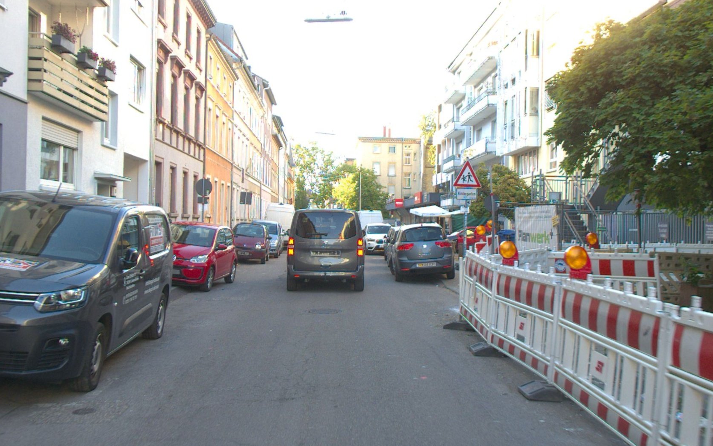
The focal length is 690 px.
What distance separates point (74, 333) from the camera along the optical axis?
6.02m

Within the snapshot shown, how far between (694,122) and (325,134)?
36.1 meters

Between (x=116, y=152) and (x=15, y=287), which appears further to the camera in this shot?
(x=116, y=152)

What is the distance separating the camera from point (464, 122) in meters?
49.0

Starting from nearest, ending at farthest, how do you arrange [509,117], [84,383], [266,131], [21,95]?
[84,383] < [21,95] < [509,117] < [266,131]

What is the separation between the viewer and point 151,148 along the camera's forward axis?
76.9 feet

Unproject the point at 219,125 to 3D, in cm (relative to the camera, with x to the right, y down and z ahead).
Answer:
(-773, -519, 3866)

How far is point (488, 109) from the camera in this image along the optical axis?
4316 centimetres

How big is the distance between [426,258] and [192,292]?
263 inches

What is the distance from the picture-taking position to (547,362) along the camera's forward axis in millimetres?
6867

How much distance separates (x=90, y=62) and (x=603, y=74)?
1090 cm

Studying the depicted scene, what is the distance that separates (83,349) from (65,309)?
1.24ft

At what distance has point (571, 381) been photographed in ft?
20.3

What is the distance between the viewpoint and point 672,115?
9749 millimetres

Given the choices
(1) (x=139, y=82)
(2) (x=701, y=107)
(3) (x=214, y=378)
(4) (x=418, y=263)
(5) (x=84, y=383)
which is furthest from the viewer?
(1) (x=139, y=82)

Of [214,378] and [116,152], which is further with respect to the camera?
[116,152]

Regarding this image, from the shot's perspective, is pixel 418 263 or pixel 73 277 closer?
pixel 73 277

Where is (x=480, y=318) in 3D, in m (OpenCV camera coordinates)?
(1.72, 1.26, 9.56)

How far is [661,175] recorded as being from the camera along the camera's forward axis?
12102 mm

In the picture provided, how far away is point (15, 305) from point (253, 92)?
49478mm

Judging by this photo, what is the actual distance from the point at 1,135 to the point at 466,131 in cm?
4330

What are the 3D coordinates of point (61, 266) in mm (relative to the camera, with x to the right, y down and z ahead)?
(-2756, 383, 6409)

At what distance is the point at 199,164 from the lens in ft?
108
